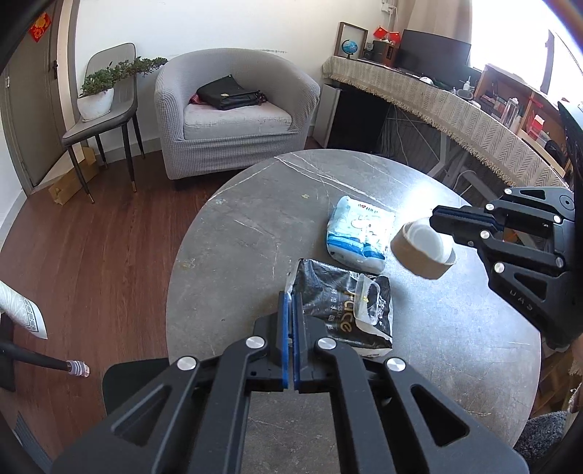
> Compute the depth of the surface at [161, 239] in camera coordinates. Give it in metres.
0.796
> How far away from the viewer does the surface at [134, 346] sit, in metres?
0.511
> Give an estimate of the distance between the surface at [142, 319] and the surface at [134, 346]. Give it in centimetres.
9.7
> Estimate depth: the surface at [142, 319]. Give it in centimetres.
57.6
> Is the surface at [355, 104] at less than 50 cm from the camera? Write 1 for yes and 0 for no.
0
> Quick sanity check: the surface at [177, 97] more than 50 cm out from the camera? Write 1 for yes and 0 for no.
1
